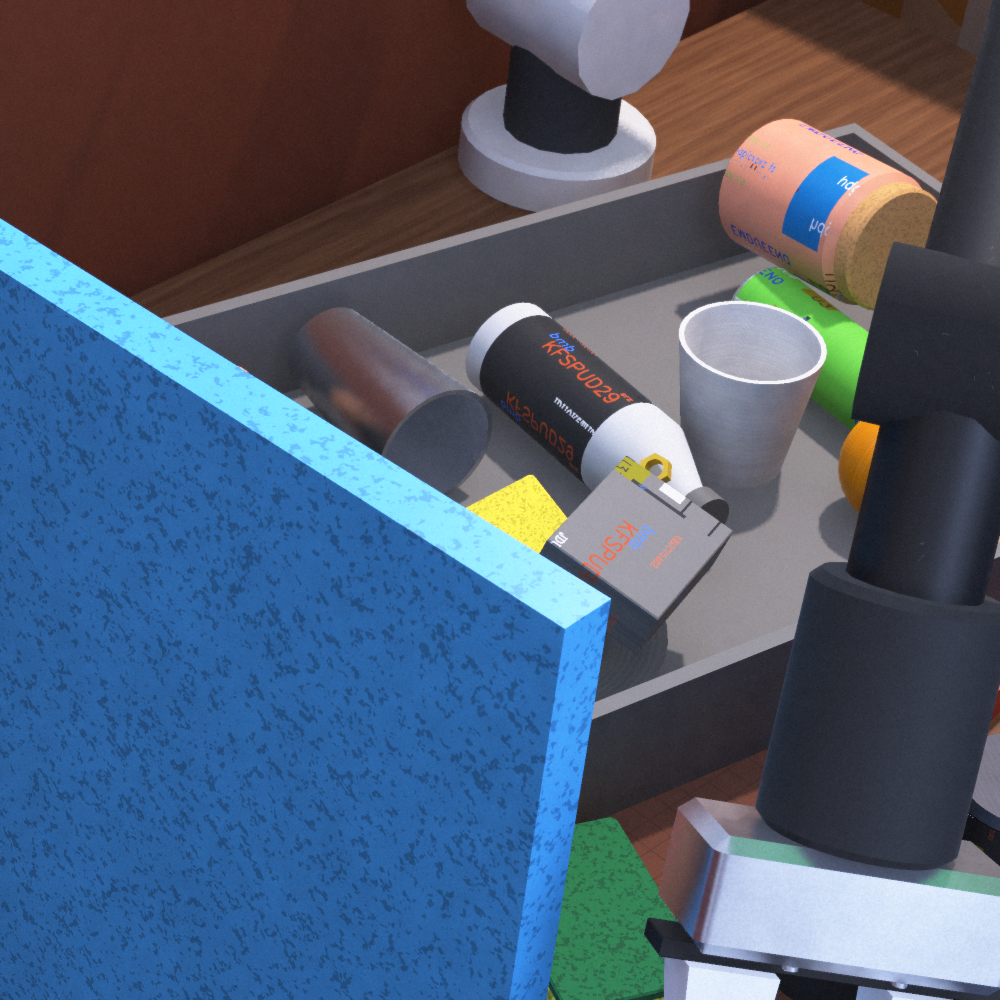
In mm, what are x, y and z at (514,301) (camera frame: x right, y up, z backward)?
(9, 124, -1793)

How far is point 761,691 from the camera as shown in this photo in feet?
4.825

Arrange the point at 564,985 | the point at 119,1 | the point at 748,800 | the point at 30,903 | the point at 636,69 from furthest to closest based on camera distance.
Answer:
1. the point at 636,69
2. the point at 119,1
3. the point at 748,800
4. the point at 564,985
5. the point at 30,903

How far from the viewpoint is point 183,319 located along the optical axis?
1.639 metres

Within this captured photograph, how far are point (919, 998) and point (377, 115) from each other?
1.183 metres

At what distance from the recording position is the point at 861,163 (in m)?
1.756

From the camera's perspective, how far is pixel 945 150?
80.66 inches

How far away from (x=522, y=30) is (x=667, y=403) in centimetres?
28.9

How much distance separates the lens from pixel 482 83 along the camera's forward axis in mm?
2013

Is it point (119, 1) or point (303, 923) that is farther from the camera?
point (119, 1)

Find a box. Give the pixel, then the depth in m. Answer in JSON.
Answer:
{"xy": [637, 549], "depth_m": 1.492}

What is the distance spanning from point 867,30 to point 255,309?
2.356 feet

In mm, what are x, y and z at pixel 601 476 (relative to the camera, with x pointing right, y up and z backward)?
(58, 13, -1624)

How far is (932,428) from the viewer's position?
808 mm

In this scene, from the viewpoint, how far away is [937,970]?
831 mm

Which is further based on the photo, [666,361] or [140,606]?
[666,361]

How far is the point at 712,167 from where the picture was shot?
1.842 m

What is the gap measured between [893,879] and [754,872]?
0.137 ft
